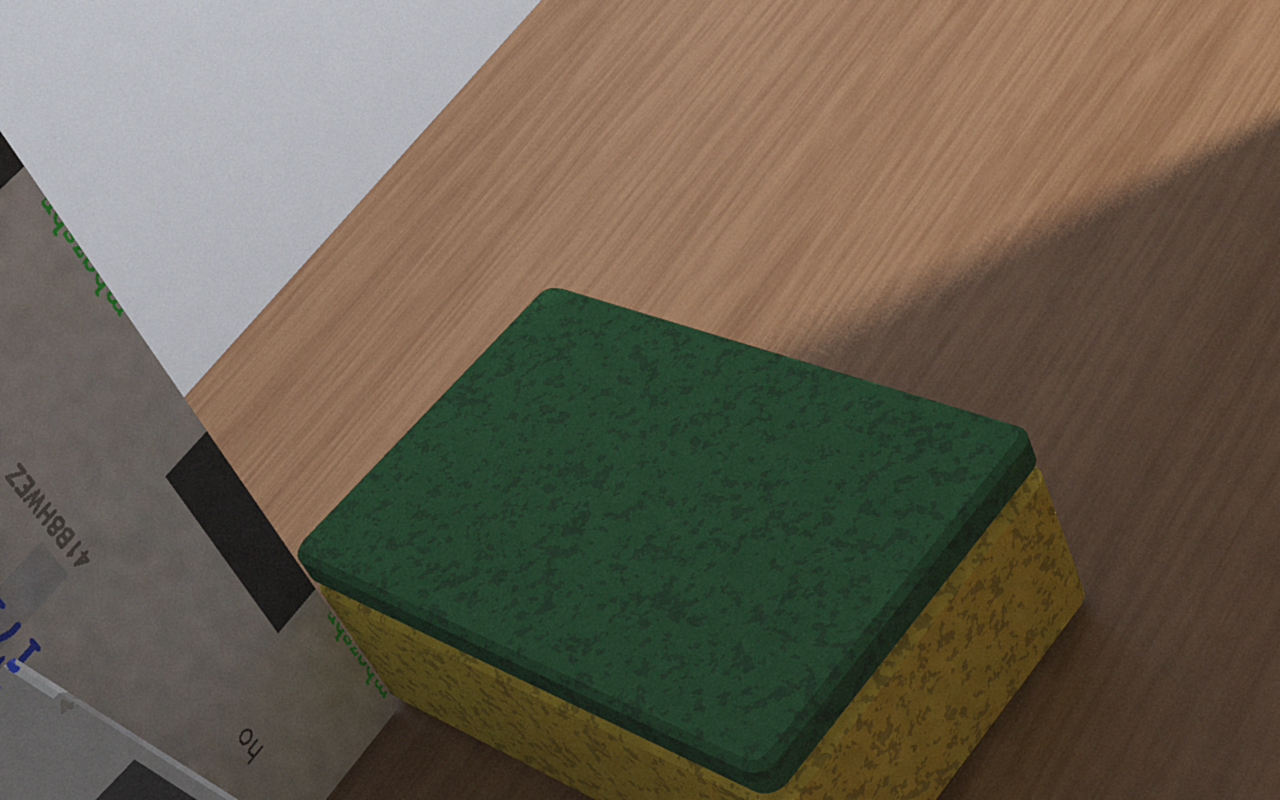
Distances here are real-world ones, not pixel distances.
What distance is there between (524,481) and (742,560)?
0.039m

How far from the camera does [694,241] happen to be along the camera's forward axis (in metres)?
0.381

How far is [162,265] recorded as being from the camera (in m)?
0.627

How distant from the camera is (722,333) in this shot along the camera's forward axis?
0.361m

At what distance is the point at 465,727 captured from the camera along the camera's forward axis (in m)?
0.313

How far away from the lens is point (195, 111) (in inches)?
24.68

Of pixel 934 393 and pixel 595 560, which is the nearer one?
pixel 595 560

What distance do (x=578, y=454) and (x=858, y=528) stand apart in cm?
4.6

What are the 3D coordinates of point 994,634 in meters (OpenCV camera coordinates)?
(0.044, 0.029, 0.278)

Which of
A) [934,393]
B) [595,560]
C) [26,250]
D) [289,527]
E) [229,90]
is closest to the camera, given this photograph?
[26,250]

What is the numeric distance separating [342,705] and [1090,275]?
0.127 m

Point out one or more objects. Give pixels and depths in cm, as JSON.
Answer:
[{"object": "sponge", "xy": [699, 565], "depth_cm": 27.7}]

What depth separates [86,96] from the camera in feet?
1.962

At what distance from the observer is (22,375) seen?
0.873 ft

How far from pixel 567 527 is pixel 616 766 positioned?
0.031 m

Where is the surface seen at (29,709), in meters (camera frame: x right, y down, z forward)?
(-0.066, 0.033, 0.244)

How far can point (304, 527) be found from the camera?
1.194 feet

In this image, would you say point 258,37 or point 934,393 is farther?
point 258,37
